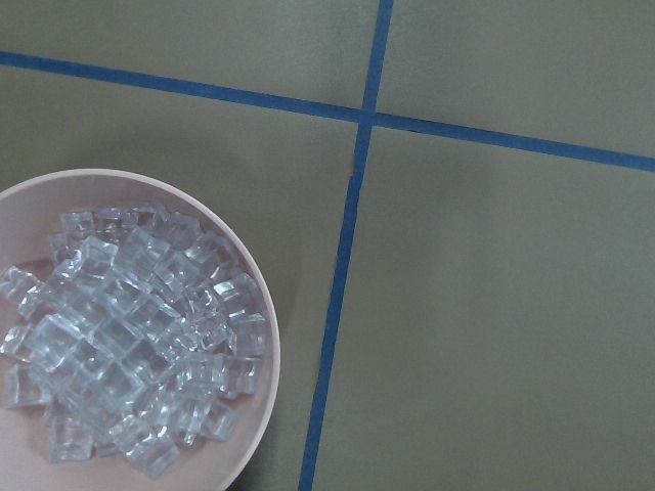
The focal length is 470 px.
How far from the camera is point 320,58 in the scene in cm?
35.2

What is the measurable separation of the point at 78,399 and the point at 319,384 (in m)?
0.160

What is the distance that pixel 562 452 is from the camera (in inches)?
13.88

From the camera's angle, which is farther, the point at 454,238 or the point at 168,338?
the point at 454,238

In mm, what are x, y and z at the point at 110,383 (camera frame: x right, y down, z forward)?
(-135, 86, 292)

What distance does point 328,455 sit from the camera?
35.1 centimetres

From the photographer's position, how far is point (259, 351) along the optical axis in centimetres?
30.0

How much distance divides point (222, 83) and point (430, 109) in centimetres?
15.6

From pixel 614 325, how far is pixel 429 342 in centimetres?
13.9

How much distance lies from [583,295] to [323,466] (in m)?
0.232

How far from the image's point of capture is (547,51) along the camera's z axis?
35.3 centimetres

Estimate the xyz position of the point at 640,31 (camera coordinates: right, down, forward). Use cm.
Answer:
(23.4, -16.0, 35.4)

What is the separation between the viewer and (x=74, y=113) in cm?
35.1

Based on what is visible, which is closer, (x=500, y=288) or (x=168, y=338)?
(x=168, y=338)

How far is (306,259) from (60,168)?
19.5cm

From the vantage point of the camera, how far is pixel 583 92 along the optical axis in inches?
13.90

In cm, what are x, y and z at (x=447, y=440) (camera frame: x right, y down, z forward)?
(8.9, 14.6, 35.2)

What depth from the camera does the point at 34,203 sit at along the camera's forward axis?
27.3cm

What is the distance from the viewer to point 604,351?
0.353m

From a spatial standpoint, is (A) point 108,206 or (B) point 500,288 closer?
(A) point 108,206

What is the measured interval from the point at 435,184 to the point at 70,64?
0.939ft
